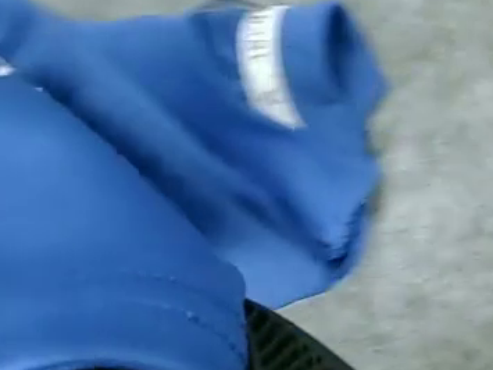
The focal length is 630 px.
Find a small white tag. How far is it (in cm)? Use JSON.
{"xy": [260, 66], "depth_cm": 18.2}
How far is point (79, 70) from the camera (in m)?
0.179
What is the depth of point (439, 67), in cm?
20.5
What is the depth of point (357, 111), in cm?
19.6
